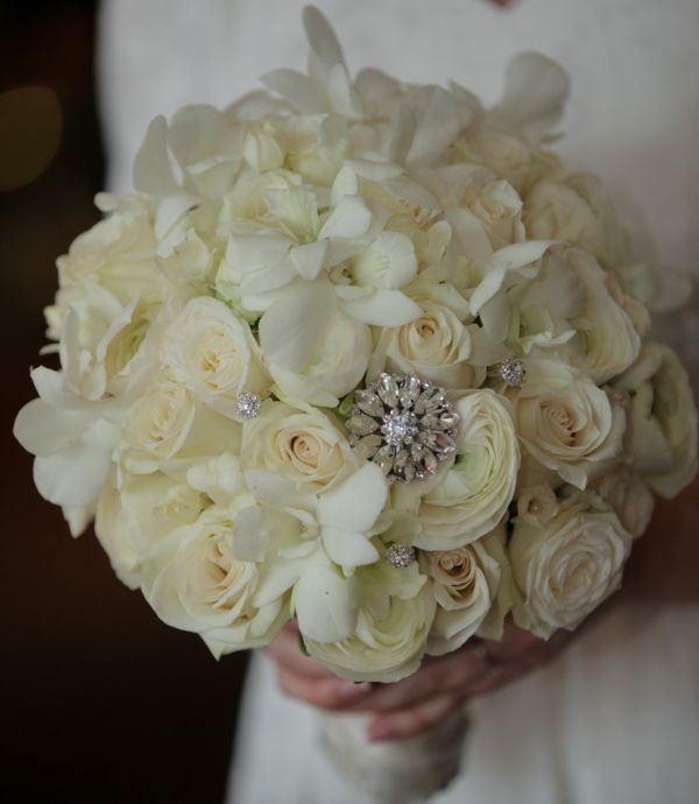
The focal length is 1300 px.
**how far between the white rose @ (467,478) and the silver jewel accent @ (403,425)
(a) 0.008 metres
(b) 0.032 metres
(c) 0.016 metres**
b

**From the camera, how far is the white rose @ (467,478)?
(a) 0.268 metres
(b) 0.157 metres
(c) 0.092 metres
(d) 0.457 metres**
d

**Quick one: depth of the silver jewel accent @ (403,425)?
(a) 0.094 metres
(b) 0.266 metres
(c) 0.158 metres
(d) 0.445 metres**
d

